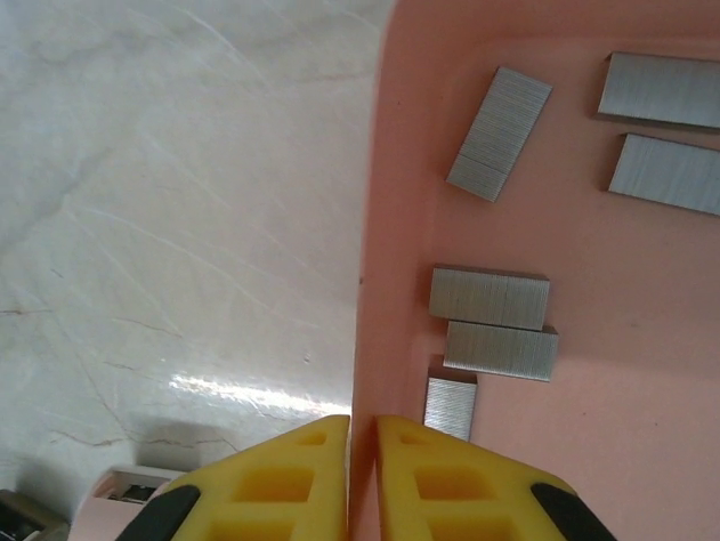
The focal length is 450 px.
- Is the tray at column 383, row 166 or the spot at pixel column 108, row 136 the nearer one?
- the tray at column 383, row 166
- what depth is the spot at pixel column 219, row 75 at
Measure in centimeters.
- 11.8cm
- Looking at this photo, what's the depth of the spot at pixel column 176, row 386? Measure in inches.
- 5.6in
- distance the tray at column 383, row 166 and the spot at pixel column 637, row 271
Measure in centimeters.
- 6.4cm
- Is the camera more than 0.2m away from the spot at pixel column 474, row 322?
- nope
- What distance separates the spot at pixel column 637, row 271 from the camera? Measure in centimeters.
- 10.3cm
